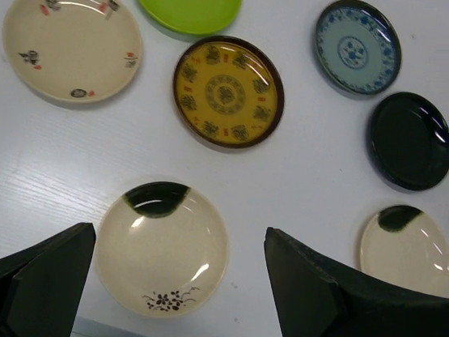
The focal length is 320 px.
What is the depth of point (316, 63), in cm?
45.9
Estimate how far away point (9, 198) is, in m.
0.339
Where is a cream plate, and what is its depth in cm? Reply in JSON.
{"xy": [404, 253], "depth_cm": 45.1}
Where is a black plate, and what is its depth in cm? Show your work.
Pixel: (408, 127)
Opposite edges: (408, 92), (408, 189)
Size in the image = 189 - 92 = 97 px
Actual size ≈ 15.0 cm
Distance = focal length * actual size / size in the image = 320 * 15.0 / 97 = 49.5 cm
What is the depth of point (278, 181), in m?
0.418
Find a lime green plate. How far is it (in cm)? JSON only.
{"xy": [188, 16], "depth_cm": 41.0}
